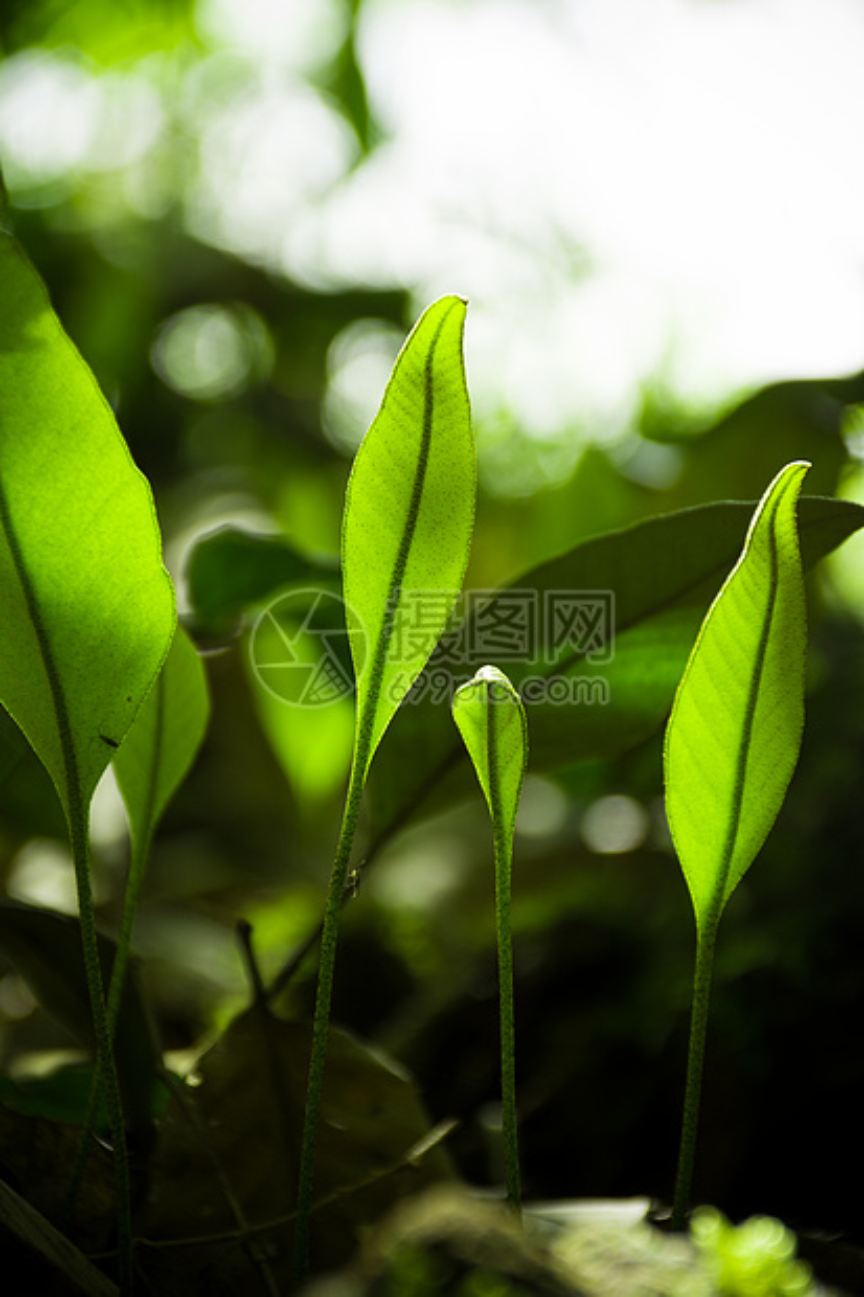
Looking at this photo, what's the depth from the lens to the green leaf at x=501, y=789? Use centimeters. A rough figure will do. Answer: Close to 17 cm.
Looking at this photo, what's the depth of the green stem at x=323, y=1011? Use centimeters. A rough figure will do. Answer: Close to 16 cm.
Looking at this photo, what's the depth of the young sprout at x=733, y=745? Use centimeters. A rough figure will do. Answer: Close to 17 cm.
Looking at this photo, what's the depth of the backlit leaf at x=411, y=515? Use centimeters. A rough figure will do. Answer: Close to 16 cm.
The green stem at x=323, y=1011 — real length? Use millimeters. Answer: It's 59 mm long.
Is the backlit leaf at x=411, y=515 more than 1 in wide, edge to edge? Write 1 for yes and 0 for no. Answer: 0
